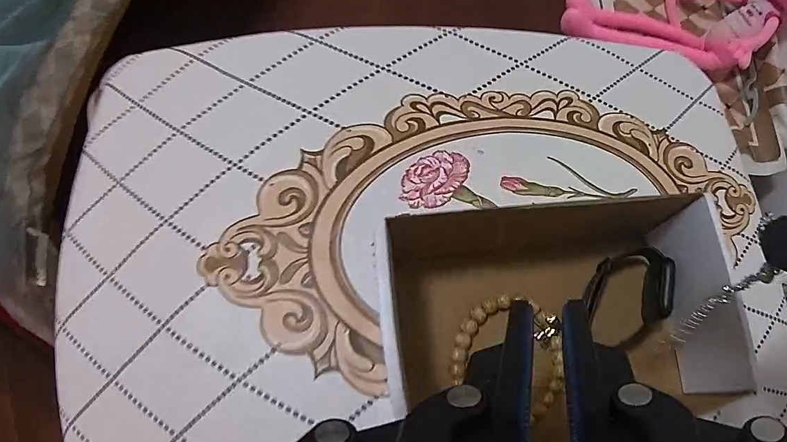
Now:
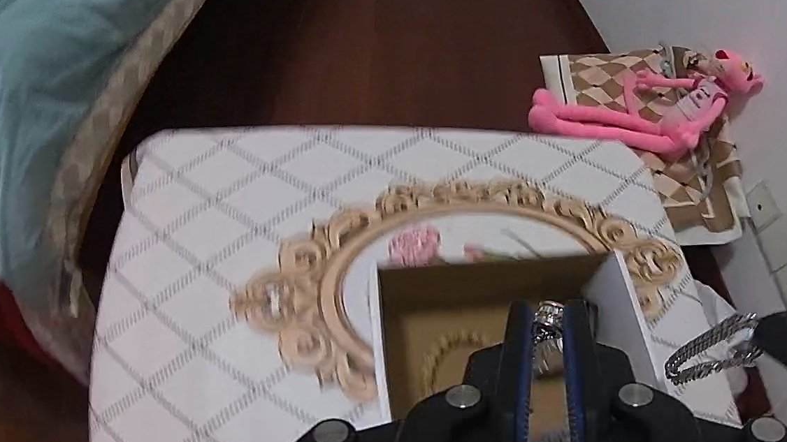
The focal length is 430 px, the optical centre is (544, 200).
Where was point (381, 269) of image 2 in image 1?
[391, 217]
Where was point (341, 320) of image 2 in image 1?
[339, 282]
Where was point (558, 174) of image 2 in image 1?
[614, 86]
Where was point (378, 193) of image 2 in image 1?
[387, 109]
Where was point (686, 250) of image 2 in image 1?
hidden
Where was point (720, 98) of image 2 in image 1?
[774, 17]
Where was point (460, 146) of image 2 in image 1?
[493, 48]
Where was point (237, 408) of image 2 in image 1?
[215, 403]
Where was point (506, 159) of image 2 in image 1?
[550, 65]
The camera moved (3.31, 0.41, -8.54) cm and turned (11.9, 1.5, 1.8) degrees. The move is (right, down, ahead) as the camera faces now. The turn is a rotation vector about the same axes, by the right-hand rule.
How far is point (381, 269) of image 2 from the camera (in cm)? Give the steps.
Match in image 1: (391, 217)
Lens distortion: too large to triangulate
Depth: about 26.1 cm
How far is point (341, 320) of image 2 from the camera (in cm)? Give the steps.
Match in image 1: (339, 282)
Lens distortion: too large to triangulate
Depth: about 29.3 cm
